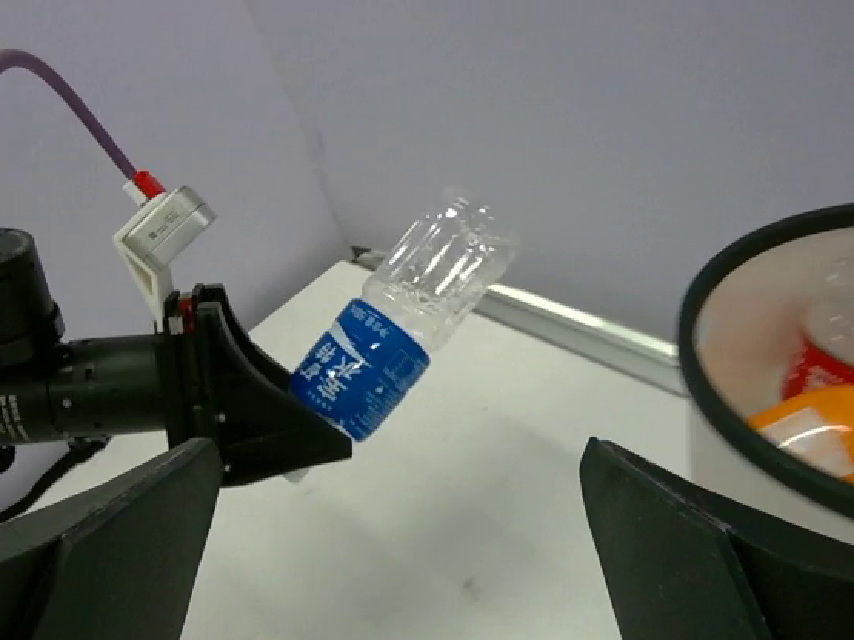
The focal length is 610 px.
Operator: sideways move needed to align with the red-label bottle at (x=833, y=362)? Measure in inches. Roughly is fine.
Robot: right by 9
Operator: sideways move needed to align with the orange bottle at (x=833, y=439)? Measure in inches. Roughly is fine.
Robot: right by 8
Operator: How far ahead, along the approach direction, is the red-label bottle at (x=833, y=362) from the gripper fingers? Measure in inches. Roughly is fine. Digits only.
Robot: 5
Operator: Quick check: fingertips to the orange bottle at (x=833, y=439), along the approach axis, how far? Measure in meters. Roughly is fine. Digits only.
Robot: 0.08
